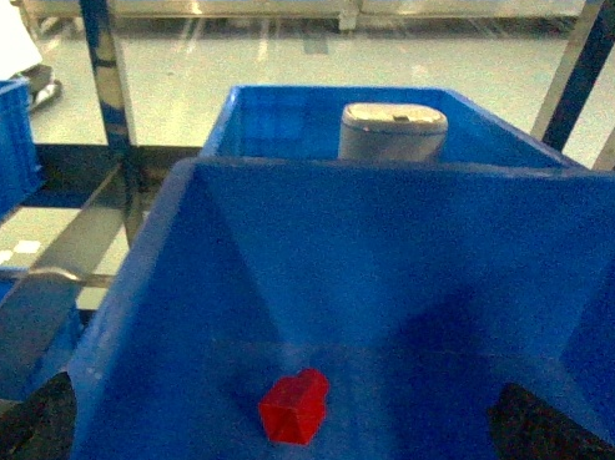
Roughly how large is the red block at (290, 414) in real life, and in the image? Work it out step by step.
Real size ≈ 4.9 cm
Edges: (287, 443), (296, 376)
Size in pixels = √((296 - 287)² + (443 - 376)²) = 68 px
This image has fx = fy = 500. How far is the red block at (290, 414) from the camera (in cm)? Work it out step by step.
Depth = focal length × real size / size in pixels = 500 × 4.9 / 68 = 36.0 cm
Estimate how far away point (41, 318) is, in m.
0.515
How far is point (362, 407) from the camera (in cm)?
39.2
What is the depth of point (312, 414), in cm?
36.2
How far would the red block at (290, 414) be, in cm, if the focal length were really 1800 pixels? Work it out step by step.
Depth = focal length × real size / size in pixels = 1800 × 4.9 / 68 = 129.7 cm
